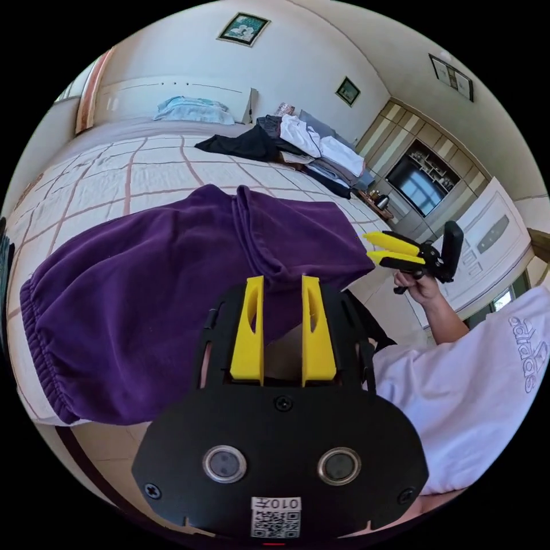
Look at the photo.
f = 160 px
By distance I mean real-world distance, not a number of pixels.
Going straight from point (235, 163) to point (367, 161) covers 4098 millimetres.
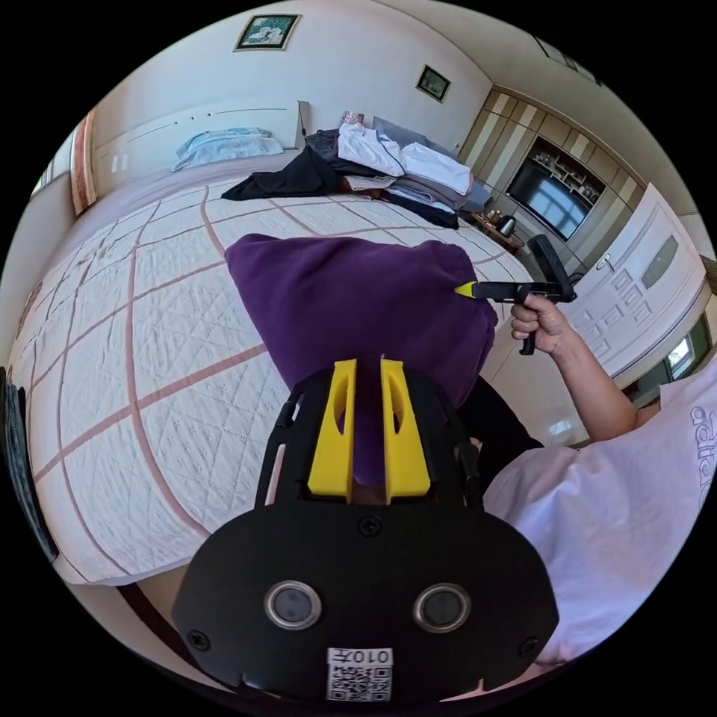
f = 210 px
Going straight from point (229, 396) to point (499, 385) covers 1544 millimetres.
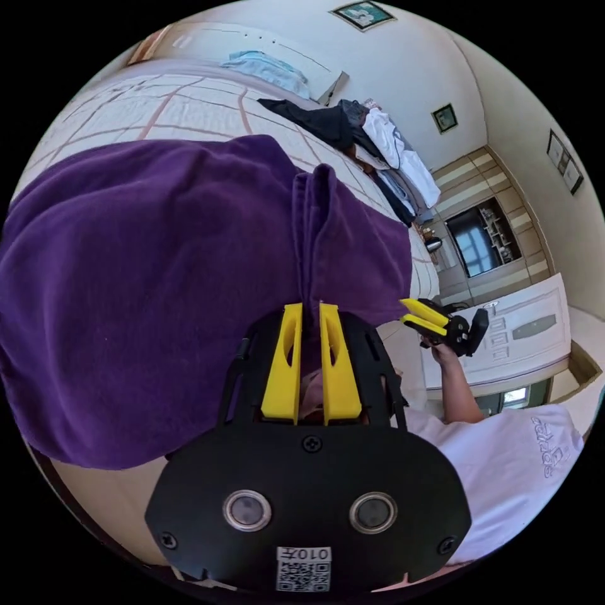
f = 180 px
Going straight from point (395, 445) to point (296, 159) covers 442 millimetres.
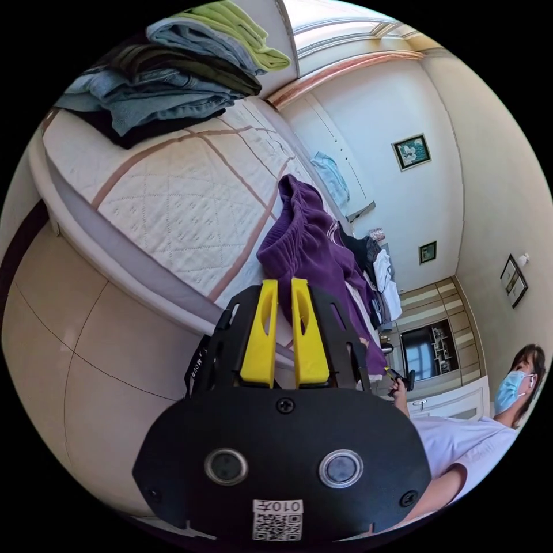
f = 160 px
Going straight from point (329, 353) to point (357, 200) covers 2813 millimetres.
